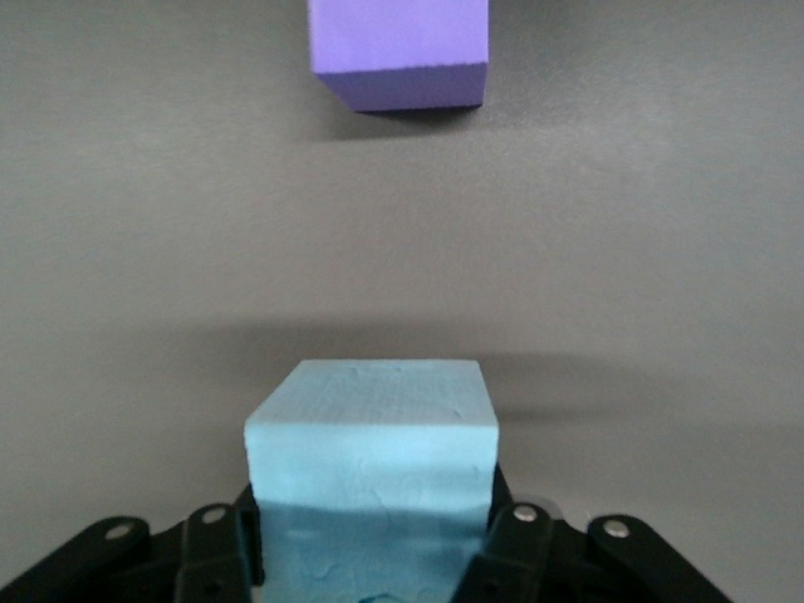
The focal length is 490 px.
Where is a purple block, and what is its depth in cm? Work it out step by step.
Pixel: (398, 53)
Edges: (310, 56), (488, 56)
Size in the image = 488 - 310 = 178 px
True size: about 5.8 cm
Depth = focal length * true size / size in the image = 490 * 5.8 / 178 = 16.0 cm
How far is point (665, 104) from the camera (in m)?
0.20
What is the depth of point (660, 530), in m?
0.23
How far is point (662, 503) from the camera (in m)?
0.23
